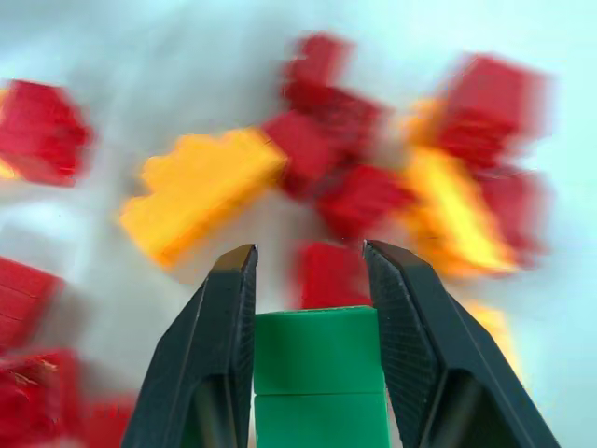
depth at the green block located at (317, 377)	9 cm
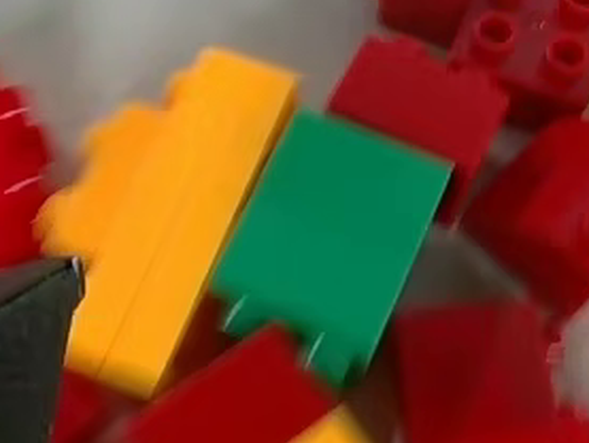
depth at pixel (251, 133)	14 cm
